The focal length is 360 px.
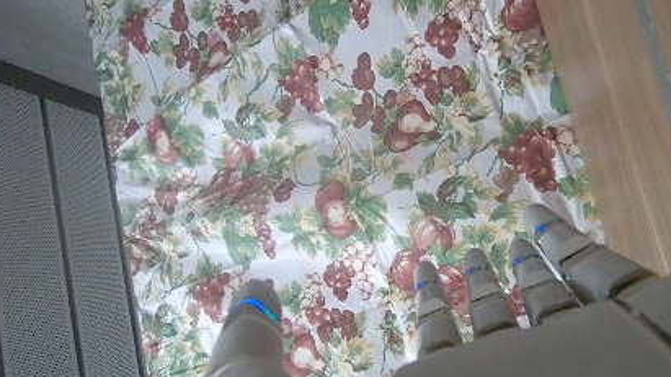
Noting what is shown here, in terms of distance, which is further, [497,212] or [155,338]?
[155,338]

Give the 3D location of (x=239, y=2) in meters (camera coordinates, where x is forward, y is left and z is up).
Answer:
(0.790, 0.172, 0.317)

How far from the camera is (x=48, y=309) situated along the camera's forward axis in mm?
1286

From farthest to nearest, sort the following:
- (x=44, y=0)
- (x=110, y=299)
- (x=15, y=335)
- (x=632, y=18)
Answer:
(x=110, y=299) > (x=44, y=0) > (x=15, y=335) > (x=632, y=18)

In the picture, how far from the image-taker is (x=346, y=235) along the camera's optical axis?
59.8cm

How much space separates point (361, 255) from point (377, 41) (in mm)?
333

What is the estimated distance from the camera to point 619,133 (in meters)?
0.330

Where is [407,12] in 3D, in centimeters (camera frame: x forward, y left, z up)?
(62.7, -12.4, 26.1)

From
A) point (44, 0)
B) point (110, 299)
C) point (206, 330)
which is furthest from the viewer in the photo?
point (110, 299)

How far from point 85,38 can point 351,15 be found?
116.6cm

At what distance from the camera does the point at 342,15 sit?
67.0cm

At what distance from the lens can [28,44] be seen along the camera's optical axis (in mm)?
1441

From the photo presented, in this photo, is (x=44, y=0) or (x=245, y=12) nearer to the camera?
(x=245, y=12)

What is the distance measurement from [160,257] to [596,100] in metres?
0.779

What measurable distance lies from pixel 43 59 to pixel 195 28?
3.255ft

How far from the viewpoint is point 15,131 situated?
1426 millimetres

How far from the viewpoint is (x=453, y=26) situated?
0.595 m

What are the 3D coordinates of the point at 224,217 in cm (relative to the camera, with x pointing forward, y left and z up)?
(70.2, 19.5, -5.5)

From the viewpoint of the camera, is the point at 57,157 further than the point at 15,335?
Yes

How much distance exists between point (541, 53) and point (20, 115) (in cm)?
162.9

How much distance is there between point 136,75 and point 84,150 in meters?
0.876

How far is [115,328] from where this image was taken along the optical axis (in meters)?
1.427

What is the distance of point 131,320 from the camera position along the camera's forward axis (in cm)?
148.4
